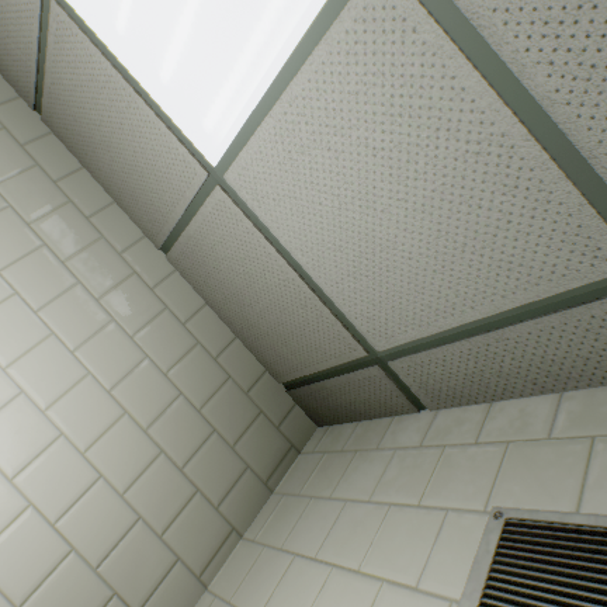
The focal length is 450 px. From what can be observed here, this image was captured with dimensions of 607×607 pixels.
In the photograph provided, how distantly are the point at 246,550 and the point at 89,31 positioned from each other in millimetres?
2301

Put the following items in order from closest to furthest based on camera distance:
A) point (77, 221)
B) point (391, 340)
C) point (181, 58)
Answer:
point (181, 58), point (391, 340), point (77, 221)

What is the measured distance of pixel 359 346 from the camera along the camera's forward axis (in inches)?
76.3

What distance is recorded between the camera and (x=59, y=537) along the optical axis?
1801 mm

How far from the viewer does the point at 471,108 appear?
1.11 meters

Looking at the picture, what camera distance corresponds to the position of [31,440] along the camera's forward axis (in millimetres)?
1835

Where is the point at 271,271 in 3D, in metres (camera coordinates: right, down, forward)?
(-0.15, -0.14, 1.95)

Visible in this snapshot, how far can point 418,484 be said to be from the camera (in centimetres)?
164

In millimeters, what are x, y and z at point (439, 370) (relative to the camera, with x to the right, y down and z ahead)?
(496, 241, 1758)

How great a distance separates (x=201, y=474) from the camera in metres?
2.18

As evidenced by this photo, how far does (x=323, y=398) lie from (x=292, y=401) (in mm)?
266

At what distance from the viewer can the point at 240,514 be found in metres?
2.23

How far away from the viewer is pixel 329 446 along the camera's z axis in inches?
91.3

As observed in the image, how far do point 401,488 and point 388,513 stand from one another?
103mm

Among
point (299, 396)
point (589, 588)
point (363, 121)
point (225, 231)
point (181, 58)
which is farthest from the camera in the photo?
point (299, 396)

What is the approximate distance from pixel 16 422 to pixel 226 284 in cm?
109

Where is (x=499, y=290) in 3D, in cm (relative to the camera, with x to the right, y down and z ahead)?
(57, -5, 139)

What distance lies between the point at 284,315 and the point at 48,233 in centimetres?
124

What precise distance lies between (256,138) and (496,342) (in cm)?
105

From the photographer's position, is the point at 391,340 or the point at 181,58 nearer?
the point at 181,58

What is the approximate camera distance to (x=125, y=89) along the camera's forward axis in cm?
173

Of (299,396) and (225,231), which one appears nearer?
(225,231)
